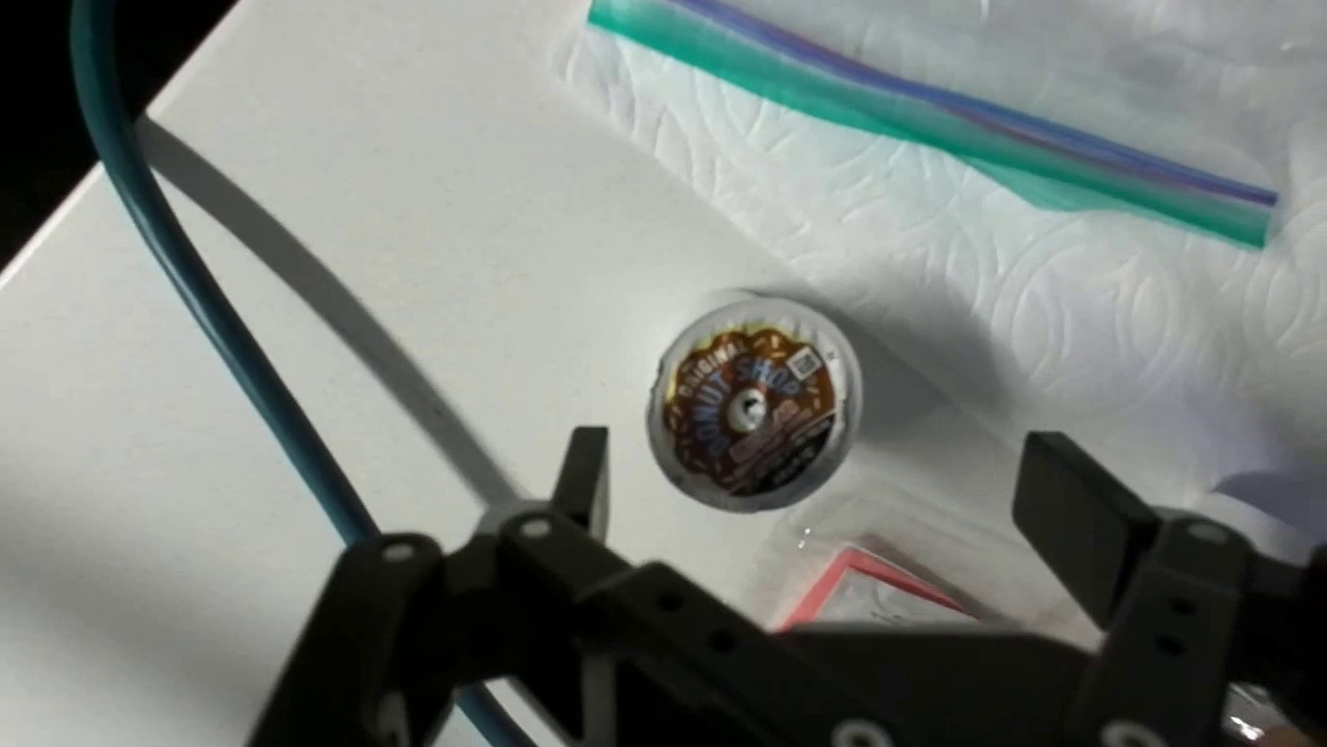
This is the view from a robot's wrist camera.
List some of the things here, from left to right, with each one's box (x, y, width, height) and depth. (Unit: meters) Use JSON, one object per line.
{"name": "white paper towel", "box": [564, 28, 763, 478], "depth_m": 0.220}
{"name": "clear plastic zip bag", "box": [589, 0, 738, 246], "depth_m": 0.195}
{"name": "clear plastic zip bag", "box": [742, 482, 357, 164], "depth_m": 0.237}
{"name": "red and white package", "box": [785, 548, 192, 79], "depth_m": 0.231}

